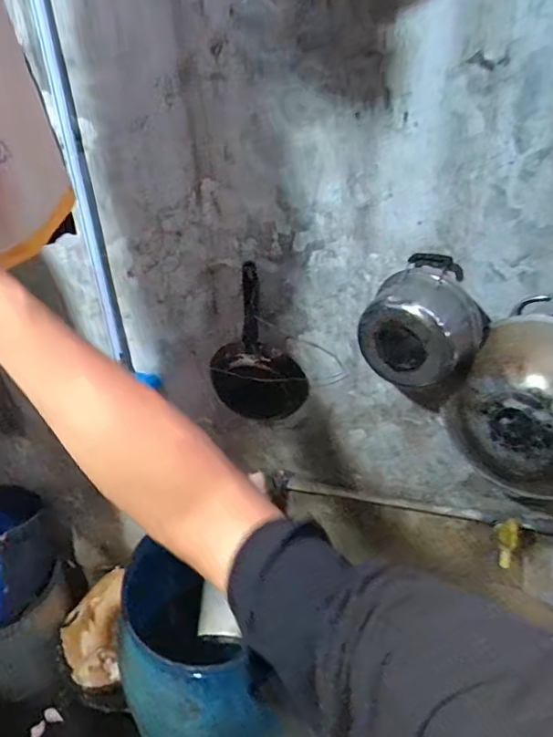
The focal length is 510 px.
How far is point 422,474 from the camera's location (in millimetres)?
1177

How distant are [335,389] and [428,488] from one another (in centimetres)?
32.9

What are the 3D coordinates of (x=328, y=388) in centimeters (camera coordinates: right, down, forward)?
(11.4, 4.2, 111.4)

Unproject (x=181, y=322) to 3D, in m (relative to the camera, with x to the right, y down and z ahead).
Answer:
(-0.206, -0.100, 1.111)

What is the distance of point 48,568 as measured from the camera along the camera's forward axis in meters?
1.686

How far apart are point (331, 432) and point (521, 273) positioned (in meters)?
0.528

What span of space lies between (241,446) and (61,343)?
93.8 centimetres

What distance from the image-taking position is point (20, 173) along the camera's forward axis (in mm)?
536

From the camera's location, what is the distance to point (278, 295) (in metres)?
1.019

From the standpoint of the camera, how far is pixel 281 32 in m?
0.766

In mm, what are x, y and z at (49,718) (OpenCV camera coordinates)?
(-696, 1075, 1580)

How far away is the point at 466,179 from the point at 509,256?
6.44 inches

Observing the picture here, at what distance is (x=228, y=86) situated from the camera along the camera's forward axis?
82.9 cm

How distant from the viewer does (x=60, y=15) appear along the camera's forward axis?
0.837 meters

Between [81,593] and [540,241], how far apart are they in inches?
68.47

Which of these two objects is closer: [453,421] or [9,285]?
[9,285]

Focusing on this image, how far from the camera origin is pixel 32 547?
162.9 cm

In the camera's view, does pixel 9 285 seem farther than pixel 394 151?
No

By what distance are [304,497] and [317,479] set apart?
6.8cm

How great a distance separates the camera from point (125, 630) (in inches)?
41.34

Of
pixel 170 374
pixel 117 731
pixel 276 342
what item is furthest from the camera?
pixel 117 731

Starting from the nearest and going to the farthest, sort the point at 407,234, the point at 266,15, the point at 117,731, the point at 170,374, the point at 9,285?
the point at 9,285, the point at 266,15, the point at 407,234, the point at 170,374, the point at 117,731
